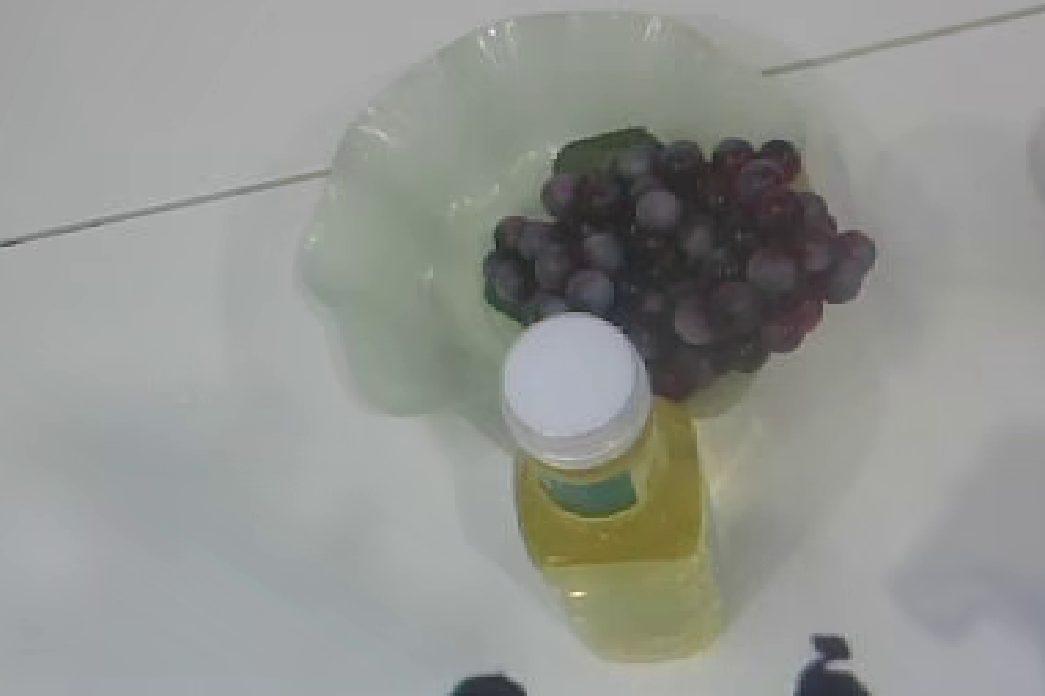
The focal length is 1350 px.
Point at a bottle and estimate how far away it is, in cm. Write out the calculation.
Position in the image: (610, 478)
Edges: (516, 501), (700, 475)
Size in pixels = √((700 - 516)² + (501 - 475)²) = 186 px
Real size ≈ 5.9 cm
Distance = focal length · real size / size in pixels = 1350 · 5.9 / 186 = 42.8 cm
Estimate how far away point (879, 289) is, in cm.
59.5
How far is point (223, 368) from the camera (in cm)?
62.4
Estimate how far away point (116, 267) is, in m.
0.656
